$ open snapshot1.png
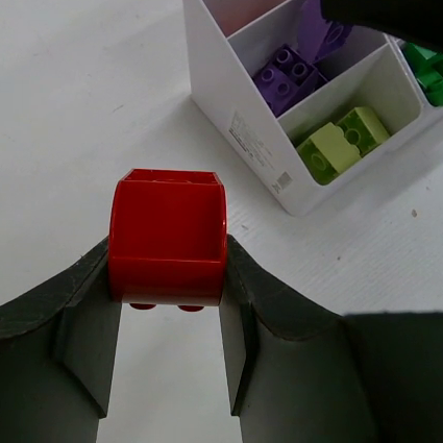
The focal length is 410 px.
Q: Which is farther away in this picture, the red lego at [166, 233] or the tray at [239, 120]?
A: The tray.
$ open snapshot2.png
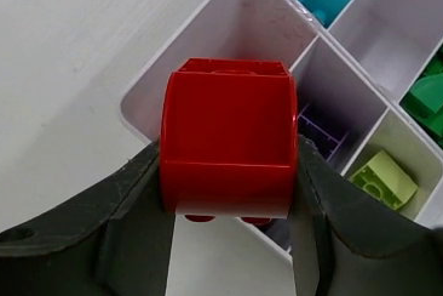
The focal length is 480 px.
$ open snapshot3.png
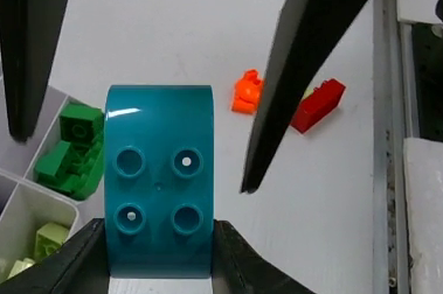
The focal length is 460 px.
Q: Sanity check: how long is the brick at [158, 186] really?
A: Roughly 5.9 centimetres.
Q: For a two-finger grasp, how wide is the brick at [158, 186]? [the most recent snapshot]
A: Roughly 3.1 centimetres.
